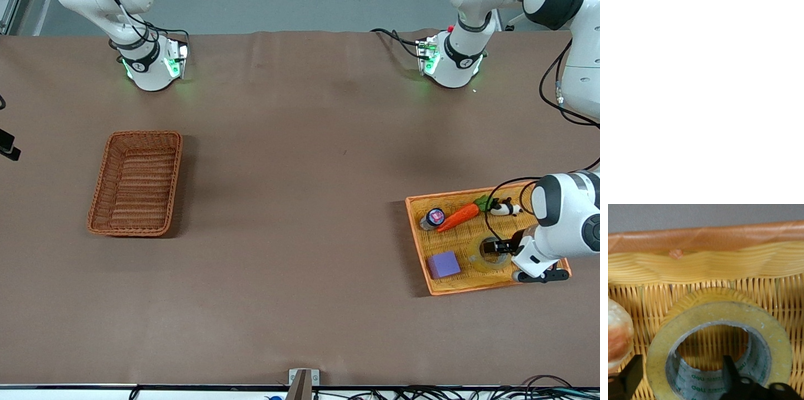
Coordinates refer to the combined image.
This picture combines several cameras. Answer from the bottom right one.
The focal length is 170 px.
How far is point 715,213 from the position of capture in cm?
15.1

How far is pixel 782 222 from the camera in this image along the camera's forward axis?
0.323 feet

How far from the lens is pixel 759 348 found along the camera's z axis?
0.150 metres

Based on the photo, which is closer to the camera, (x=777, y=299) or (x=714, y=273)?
(x=714, y=273)

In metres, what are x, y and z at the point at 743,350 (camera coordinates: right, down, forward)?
(0.040, 0.051, 0.182)

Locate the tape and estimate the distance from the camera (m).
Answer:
[719,343], 0.179 m

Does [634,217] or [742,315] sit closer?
[742,315]

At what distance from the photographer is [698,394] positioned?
0.499ft

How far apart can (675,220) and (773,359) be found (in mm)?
143

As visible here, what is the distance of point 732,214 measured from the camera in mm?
152

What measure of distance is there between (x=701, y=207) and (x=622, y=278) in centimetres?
9.2

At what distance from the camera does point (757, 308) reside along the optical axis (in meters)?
0.118

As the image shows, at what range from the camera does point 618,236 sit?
9.0 centimetres

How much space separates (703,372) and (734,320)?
0.309 ft

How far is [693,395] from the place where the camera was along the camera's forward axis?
149 millimetres

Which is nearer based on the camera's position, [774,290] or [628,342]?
[628,342]

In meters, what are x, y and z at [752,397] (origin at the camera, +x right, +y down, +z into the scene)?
(0.027, 0.056, 0.100)

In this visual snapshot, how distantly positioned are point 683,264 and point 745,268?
51 mm
